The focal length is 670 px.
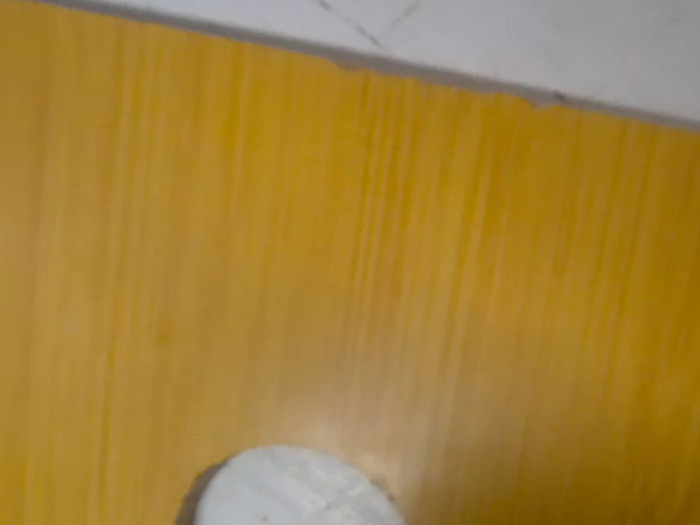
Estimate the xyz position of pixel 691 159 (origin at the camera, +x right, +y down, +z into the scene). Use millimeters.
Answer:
(42, -13, 78)

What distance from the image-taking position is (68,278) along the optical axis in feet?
0.36

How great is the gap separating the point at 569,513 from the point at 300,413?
3.9 centimetres

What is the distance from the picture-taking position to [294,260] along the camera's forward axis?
9.8 cm

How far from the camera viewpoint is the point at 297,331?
9.8 cm

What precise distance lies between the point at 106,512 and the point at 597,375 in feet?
0.24

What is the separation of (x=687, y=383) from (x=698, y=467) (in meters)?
0.01

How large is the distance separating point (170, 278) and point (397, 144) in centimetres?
3.6

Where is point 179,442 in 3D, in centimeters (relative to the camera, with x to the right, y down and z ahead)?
(-2.3, 2.4, 10.4)

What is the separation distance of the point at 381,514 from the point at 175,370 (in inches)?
1.33

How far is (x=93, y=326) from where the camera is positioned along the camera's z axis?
0.11 m

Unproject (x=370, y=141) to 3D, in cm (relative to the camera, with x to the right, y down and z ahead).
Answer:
(0.4, -1.4, 9.4)

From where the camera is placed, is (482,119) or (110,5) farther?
(110,5)

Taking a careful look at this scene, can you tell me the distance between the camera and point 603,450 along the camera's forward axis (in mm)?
82

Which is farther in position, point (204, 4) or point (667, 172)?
point (204, 4)

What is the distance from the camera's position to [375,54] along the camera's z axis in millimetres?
95

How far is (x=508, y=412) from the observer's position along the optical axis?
0.284 ft

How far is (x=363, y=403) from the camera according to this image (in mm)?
94

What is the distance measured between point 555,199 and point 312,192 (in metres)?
0.03

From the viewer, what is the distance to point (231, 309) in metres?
0.10
